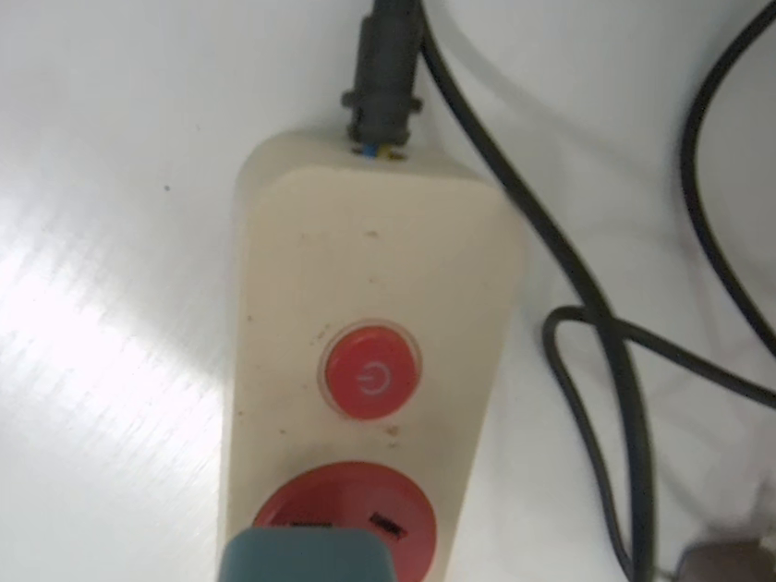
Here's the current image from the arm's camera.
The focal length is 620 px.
Question: Does the red button seen at (x=371, y=360) fit in 1.2 in of space side to side?
(A) Yes (B) No
Answer: A

Question: What distance is the cream power strip from the camera at?
(A) 1.7 in (B) 7.1 in (C) 3.4 in
Answer: C

Question: Guess how far the red button seen at (x=371, y=360) is from the lens.
(A) 1.9 in (B) 3.7 in
Answer: B

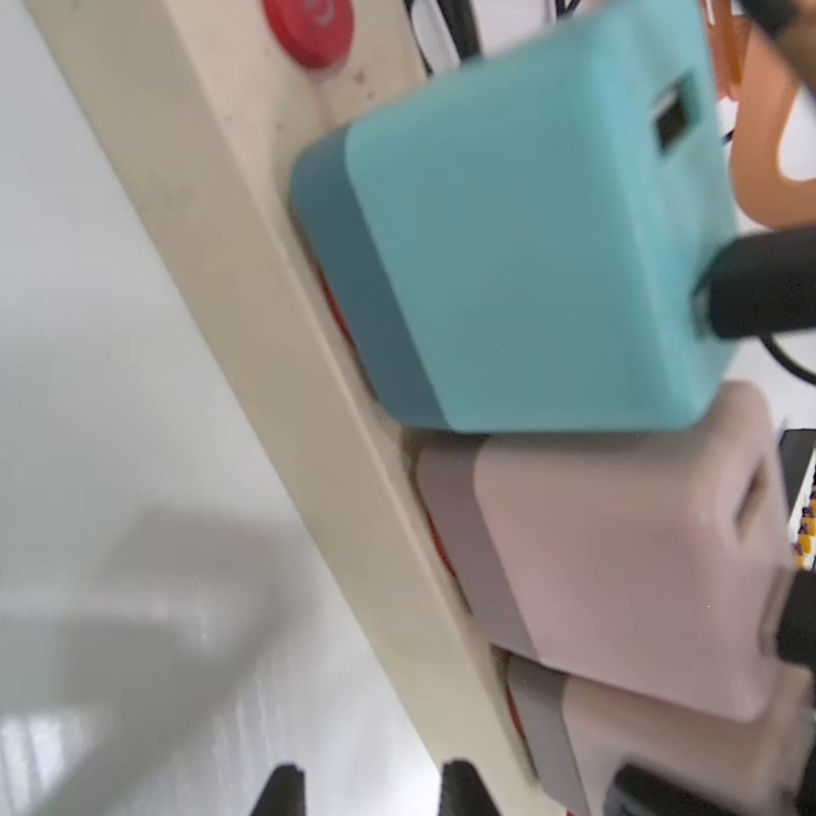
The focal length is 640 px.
Question: Does the teal adapter fit in 1 in of space side to side?
(A) No (B) Yes
Answer: A

Question: What distance is the teal adapter from the camera at?
(A) 2.5 in (B) 1.3 in (C) 5.0 in
Answer: A

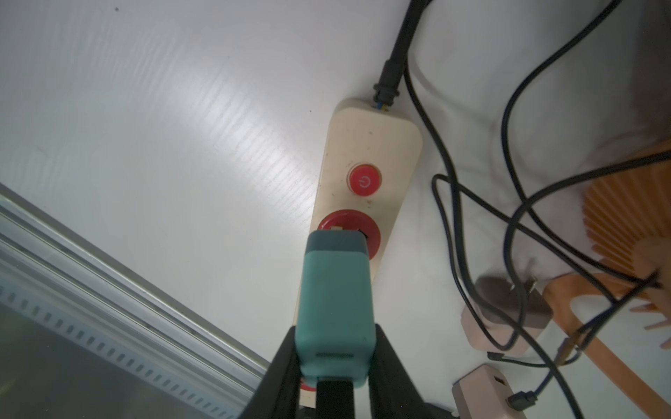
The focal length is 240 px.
Question: What distance is the red button seen at (x=364, y=175) from the camera at?
(A) 41.7 in (B) 19.9 in (C) 9.5 in (D) 4.5 in
Answer: D

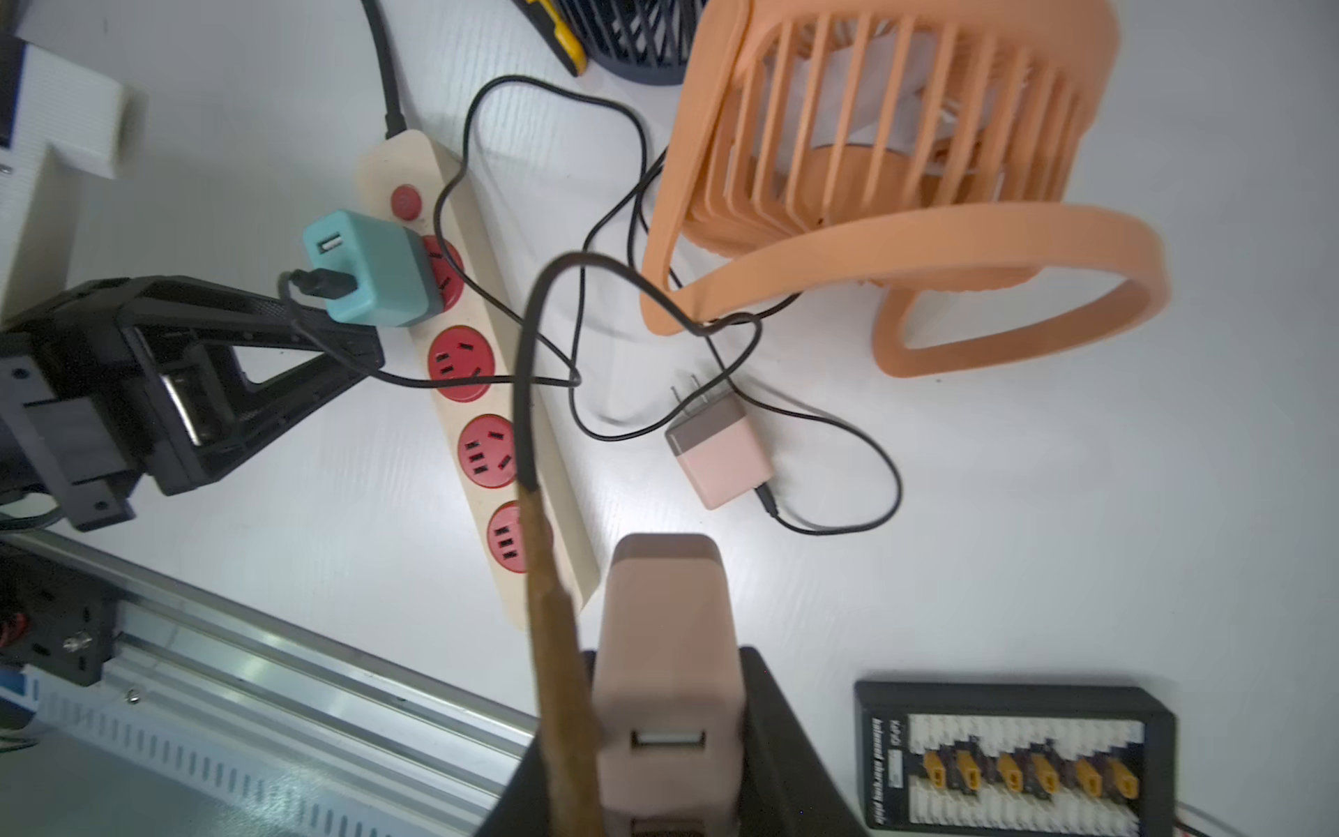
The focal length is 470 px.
Question: What distance is the teal adapter from the camera at?
(A) 7.8 in (B) 4.2 in
Answer: A

